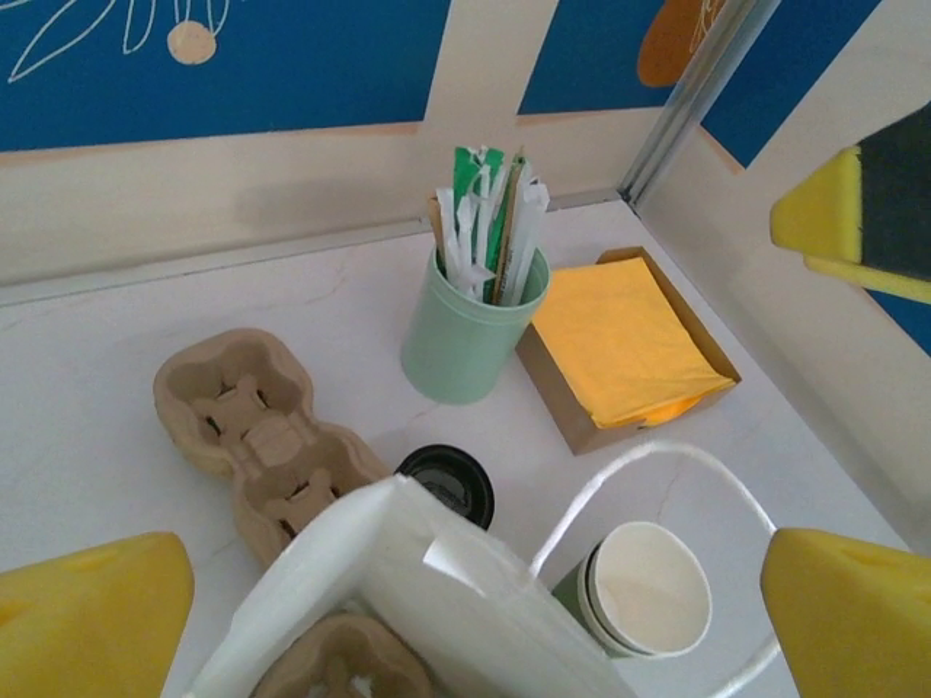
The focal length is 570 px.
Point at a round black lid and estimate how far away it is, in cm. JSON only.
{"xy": [447, 483], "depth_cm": 49.7}
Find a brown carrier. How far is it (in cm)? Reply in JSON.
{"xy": [342, 662], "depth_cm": 41.1}
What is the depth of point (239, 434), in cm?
46.5
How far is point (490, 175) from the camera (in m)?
0.464
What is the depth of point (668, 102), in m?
0.796
